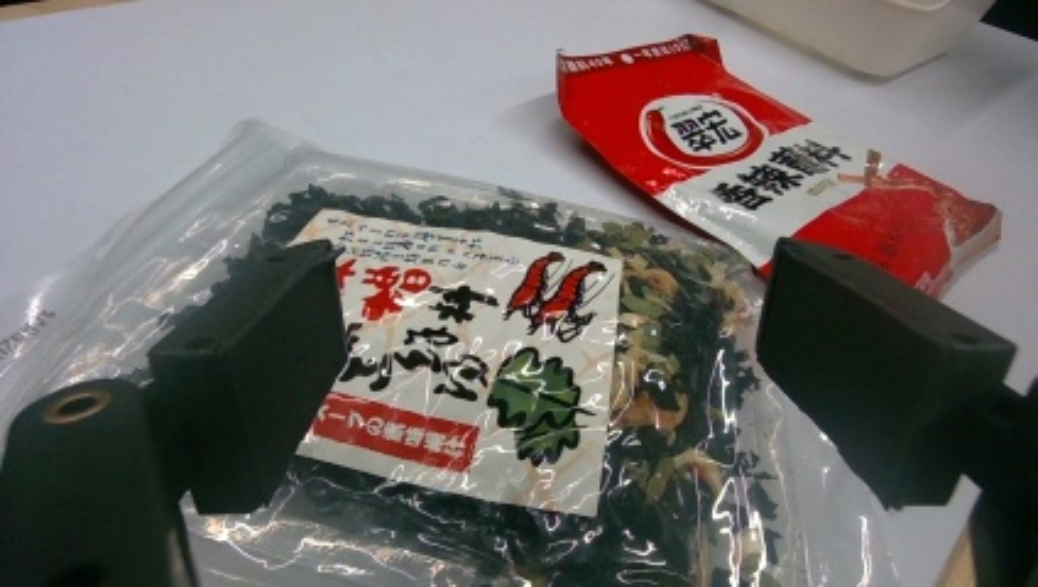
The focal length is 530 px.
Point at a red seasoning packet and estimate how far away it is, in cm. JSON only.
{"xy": [723, 152], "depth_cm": 28.9}
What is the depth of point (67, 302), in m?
0.182
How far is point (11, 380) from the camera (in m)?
0.158
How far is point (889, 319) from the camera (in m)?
0.075
